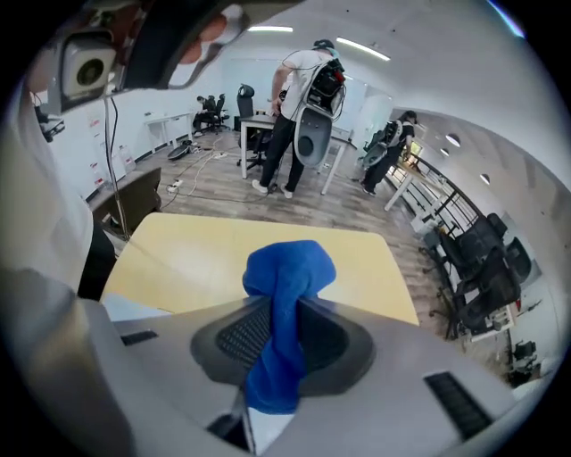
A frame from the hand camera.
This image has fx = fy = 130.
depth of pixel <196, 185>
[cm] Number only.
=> 151.1
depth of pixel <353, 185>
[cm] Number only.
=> 233.0
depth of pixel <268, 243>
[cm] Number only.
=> 26.1
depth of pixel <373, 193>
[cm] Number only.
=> 219.9
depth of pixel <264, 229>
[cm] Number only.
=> 28.0
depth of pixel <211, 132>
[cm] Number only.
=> 332.5
